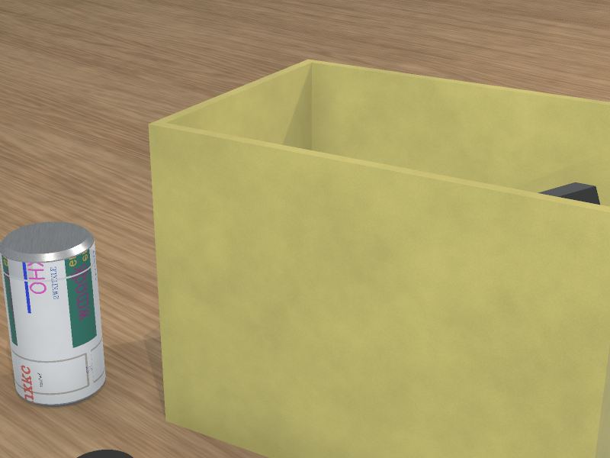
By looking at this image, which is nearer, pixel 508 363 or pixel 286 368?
pixel 508 363

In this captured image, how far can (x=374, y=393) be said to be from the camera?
0.638 meters

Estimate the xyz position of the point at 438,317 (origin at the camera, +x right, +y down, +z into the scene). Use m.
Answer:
(0.076, 0.050, 0.595)

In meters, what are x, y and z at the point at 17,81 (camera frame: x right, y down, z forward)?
(-0.443, -0.227, 1.606)

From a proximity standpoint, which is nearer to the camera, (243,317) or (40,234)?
(243,317)

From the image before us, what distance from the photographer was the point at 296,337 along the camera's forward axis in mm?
655

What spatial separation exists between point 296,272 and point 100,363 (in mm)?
211

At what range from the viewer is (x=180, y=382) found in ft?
2.371

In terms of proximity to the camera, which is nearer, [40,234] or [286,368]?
[286,368]

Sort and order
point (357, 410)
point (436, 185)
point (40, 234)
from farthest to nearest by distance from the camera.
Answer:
point (40, 234)
point (357, 410)
point (436, 185)

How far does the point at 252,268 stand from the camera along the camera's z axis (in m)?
0.654

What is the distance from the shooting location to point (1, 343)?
84.6 cm

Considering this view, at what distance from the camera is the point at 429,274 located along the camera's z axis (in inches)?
23.18

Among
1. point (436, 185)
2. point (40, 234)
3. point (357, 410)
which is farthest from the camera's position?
point (40, 234)

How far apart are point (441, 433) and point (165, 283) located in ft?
0.683

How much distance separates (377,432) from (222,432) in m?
0.125

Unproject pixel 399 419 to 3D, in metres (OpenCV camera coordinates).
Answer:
(0.058, 0.116, 0.635)

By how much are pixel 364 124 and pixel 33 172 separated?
55.9 cm

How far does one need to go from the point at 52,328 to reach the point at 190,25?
1336 mm

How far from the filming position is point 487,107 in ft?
2.445

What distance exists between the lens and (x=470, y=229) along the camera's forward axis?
1.856ft

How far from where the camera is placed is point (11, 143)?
132.3cm

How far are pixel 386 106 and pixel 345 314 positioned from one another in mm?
217
